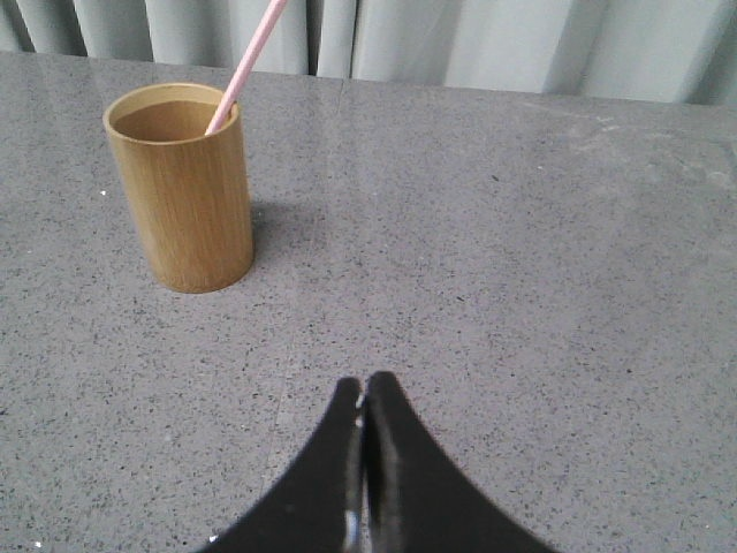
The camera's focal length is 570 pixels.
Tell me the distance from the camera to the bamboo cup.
35.6cm

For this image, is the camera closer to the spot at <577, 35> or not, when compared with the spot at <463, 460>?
No

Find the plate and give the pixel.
The camera can't see the plate from here.

